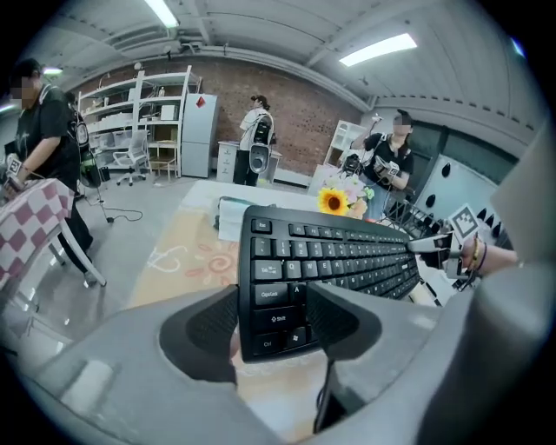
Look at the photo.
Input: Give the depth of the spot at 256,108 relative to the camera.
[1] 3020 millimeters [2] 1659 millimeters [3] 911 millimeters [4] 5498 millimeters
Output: 2
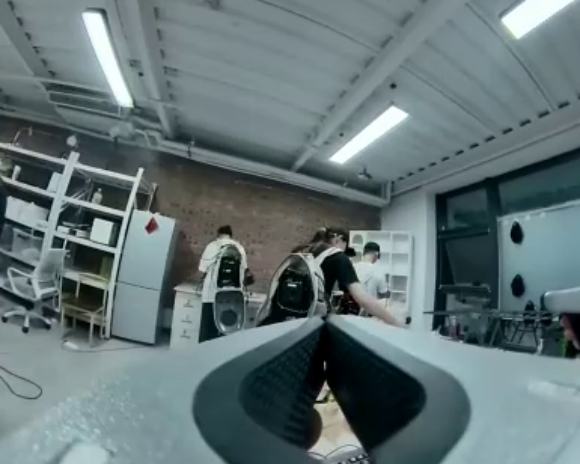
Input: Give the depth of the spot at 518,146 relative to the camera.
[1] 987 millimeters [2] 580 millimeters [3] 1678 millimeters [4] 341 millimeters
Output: 3
